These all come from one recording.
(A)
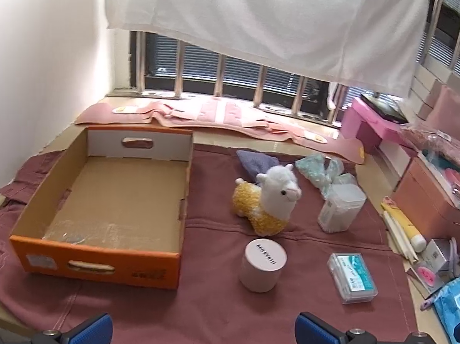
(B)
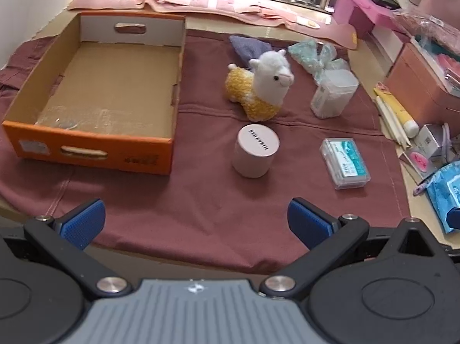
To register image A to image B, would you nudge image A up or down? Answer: Up.
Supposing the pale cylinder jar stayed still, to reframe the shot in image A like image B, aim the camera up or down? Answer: Down.
